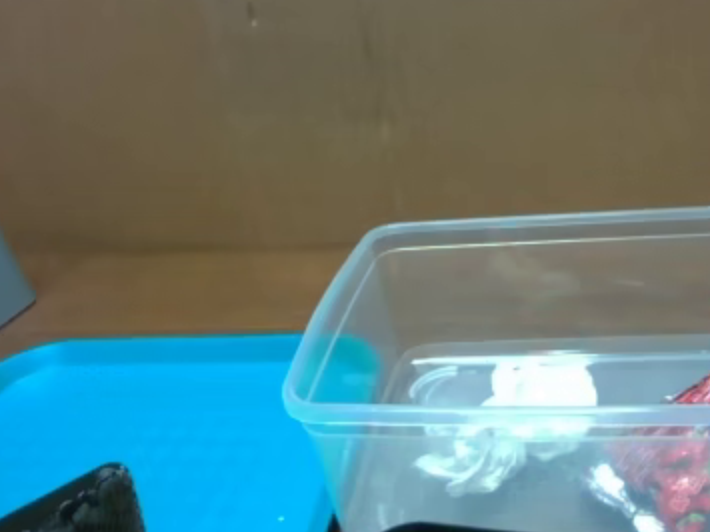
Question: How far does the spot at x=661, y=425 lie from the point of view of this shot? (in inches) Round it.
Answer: Somewhere near 9 inches.

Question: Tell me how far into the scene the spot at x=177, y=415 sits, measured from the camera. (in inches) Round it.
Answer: The spot at x=177, y=415 sits about 18 inches away.

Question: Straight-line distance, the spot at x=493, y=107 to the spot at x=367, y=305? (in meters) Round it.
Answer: Looks like 0.27 meters.

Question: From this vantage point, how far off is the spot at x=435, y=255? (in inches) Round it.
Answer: It's about 16 inches away.

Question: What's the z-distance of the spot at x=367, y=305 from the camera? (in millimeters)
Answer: It's 377 millimeters away.

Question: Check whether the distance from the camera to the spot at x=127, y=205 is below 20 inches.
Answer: nope

